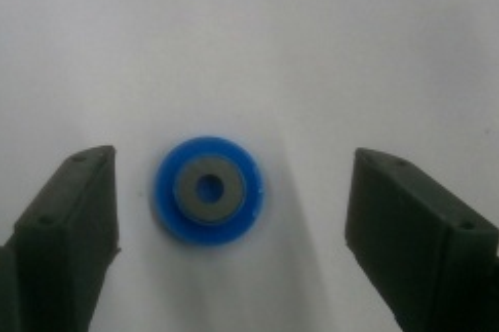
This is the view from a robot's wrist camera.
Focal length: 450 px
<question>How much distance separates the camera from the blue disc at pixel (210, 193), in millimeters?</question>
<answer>~119 millimeters</answer>
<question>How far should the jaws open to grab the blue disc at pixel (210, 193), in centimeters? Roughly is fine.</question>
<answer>~3 centimeters</answer>
